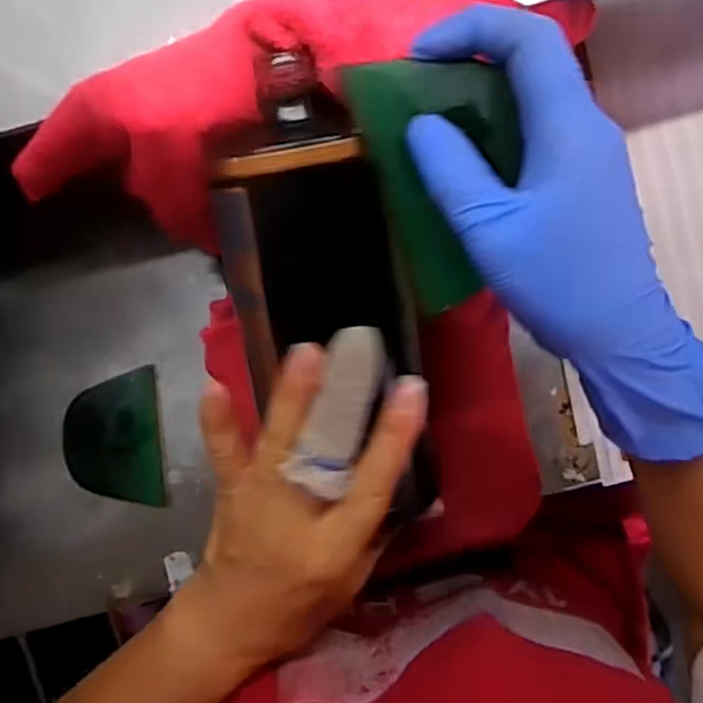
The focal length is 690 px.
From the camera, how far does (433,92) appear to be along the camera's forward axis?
248 mm

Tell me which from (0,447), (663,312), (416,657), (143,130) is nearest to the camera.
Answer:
(663,312)

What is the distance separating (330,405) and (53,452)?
242 millimetres

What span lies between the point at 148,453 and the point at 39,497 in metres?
0.075

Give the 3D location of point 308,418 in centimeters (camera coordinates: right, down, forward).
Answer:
(-1.6, 2.6, 26.5)

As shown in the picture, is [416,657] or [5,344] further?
[5,344]

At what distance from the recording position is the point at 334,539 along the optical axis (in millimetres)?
278

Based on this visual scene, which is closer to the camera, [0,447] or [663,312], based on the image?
[663,312]

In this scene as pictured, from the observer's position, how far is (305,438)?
26.7cm

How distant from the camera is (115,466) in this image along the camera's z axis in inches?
16.19

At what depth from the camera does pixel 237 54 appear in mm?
268

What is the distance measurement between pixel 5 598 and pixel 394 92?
379 millimetres

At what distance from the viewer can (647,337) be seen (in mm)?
238

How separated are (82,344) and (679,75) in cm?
39.0

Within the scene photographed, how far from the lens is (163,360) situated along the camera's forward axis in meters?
0.422

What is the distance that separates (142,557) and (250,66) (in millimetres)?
294

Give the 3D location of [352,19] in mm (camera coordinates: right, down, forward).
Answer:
(0, -127, 266)

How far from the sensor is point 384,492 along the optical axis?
0.276m

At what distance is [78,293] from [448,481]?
0.819ft

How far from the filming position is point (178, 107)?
26.7 cm

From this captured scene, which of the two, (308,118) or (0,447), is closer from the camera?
(308,118)

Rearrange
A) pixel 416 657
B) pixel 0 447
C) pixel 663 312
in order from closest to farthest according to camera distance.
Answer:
1. pixel 663 312
2. pixel 416 657
3. pixel 0 447

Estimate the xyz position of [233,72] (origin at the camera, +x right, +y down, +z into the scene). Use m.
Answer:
(-0.046, -0.108, 0.268)
